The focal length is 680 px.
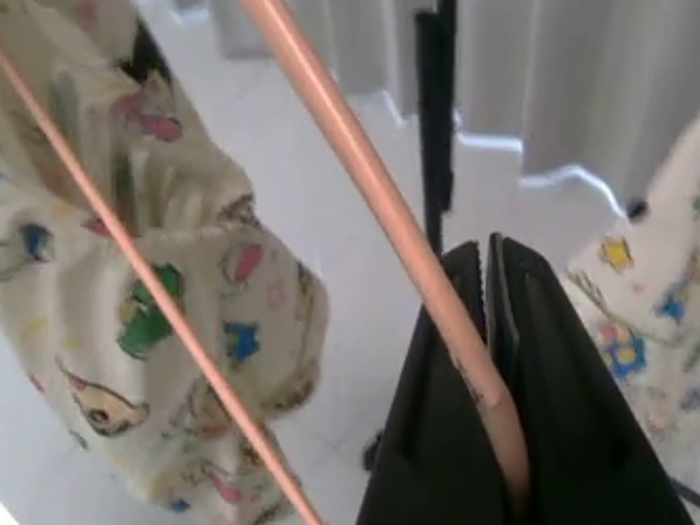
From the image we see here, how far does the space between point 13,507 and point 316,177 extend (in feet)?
2.878

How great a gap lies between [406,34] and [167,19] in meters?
0.871

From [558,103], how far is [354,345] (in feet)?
2.169

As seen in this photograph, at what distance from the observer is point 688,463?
1.075 metres

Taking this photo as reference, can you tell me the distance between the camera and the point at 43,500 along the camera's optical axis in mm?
1169

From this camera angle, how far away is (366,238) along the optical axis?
4.819 feet

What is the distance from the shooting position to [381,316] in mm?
1346

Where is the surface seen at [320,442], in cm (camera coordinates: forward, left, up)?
(119.4, 4.9, -31.4)

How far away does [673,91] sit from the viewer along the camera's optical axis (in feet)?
3.948

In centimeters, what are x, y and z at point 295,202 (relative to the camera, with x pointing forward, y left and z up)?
(155.9, 11.9, 13.4)

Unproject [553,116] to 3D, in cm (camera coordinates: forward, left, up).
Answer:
(142.9, -43.7, 31.4)

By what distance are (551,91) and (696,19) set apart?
1.100ft

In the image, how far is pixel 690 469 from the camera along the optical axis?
1072 mm

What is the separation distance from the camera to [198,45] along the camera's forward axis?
197.7 centimetres

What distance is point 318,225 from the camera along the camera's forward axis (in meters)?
1.510

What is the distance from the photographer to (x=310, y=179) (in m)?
1.597
